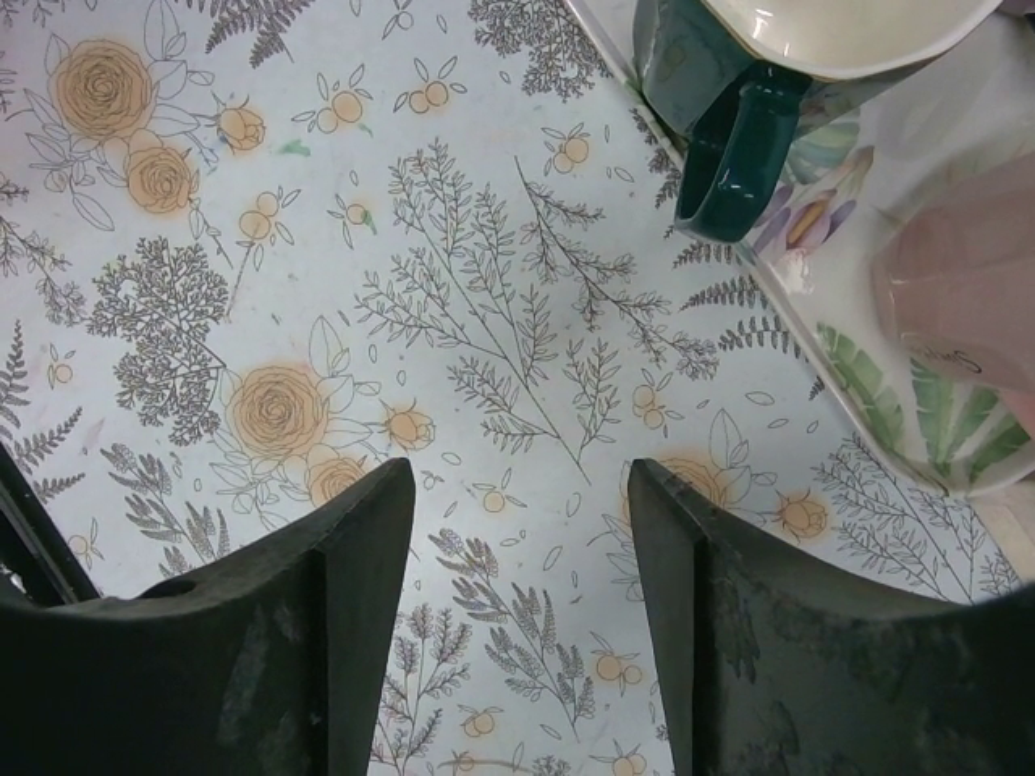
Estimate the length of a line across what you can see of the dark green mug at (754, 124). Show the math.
Real size: about 4.4 cm
Edges: (721, 241), (772, 61)
Size in pixels = sqrt((772 - 721)^2 + (241 - 61)^2) = 187 px
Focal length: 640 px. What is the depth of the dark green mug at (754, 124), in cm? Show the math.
Depth = focal length * real size / size in pixels = 640 * 4.4 / 187 = 15.1 cm
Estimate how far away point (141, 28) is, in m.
0.252
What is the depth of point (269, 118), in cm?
25.6
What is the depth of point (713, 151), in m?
0.218
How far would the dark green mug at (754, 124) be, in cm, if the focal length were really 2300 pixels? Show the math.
Depth = focal length * real size / size in pixels = 2300 * 4.4 / 187 = 54.1 cm
